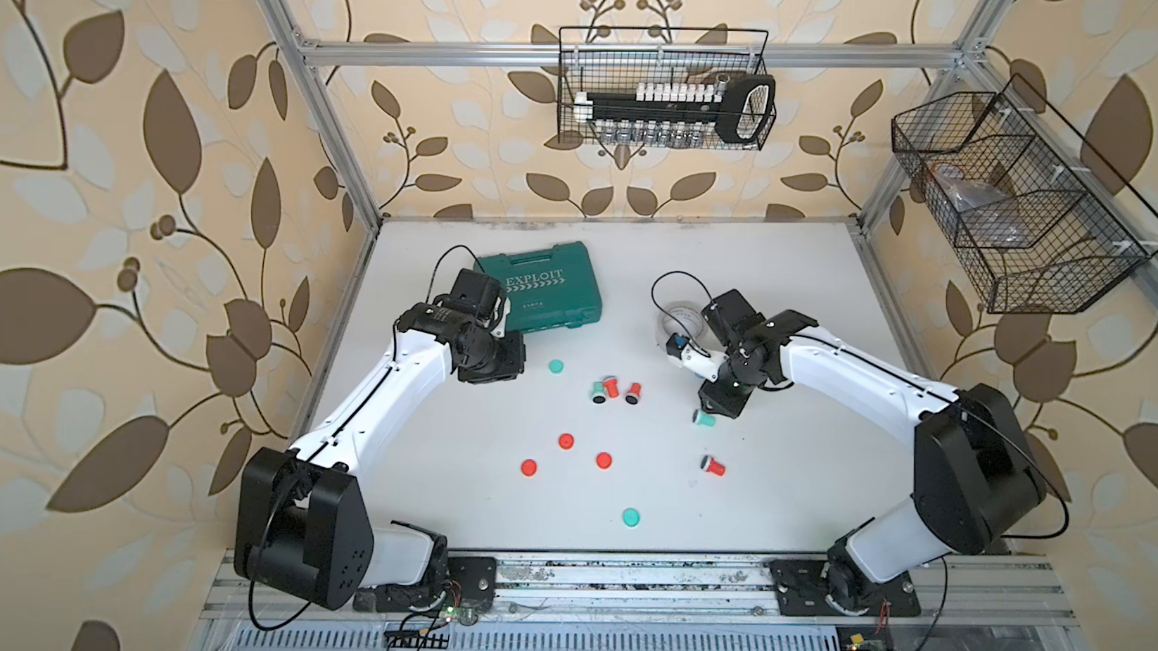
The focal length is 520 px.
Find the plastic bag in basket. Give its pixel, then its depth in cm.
(990, 217), 71.5 cm
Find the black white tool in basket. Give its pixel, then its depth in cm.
(741, 110), 85.0 cm
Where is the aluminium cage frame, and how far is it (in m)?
(958, 56), 0.918 m
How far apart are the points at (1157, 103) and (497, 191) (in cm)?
107.1
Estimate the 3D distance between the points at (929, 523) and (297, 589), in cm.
56.4
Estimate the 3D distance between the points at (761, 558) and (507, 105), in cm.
90.9
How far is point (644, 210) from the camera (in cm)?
123.9
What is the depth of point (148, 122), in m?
0.641
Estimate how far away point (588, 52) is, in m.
0.914
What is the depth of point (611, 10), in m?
0.888
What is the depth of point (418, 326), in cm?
58.7
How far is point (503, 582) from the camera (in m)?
0.766
